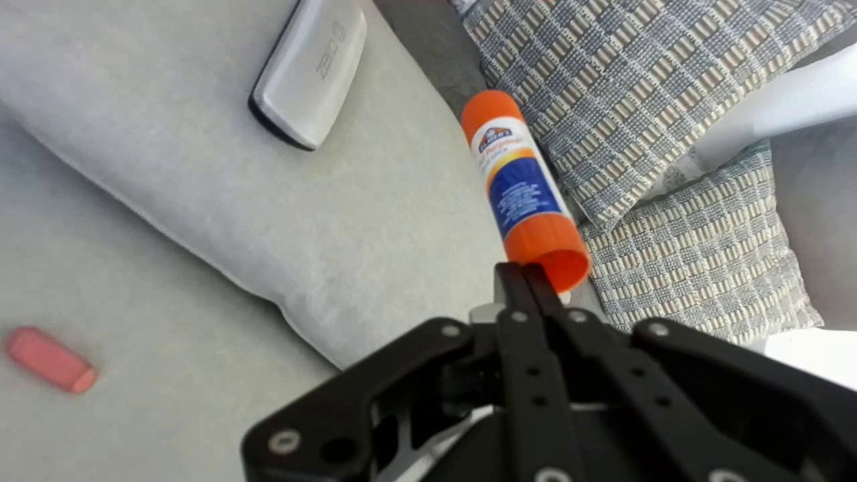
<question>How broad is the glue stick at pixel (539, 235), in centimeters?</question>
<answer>Approx. 2.5 centimeters.</answer>
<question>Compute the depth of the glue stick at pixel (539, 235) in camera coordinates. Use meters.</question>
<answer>Approx. 0.167 meters.</answer>
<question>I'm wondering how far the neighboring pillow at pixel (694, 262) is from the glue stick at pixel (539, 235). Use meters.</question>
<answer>Approx. 1.058 meters.</answer>
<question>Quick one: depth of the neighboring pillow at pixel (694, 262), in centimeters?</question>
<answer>Approx. 107.7 centimeters.</answer>
